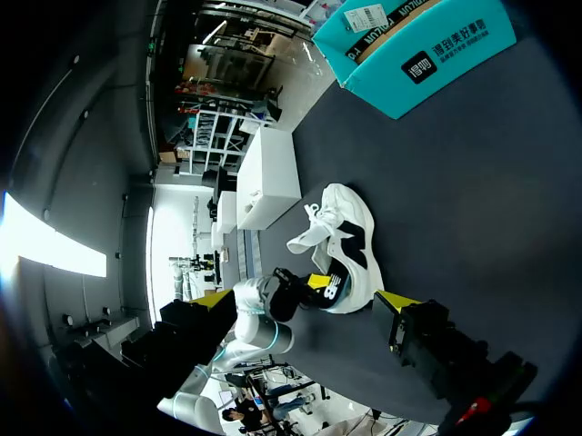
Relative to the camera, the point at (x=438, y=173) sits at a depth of 26.0 cm.
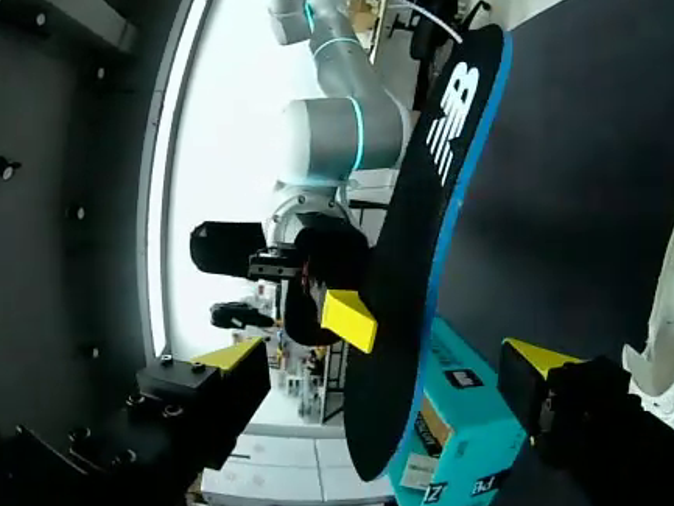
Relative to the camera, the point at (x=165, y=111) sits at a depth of 250.2 cm.
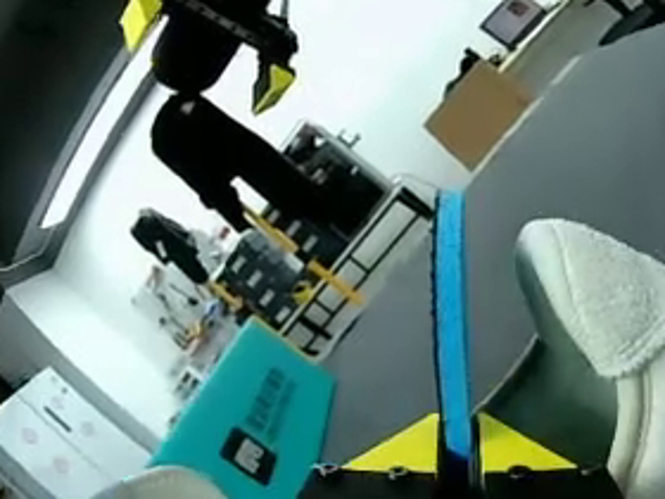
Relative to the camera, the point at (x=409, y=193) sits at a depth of 284.5 cm.
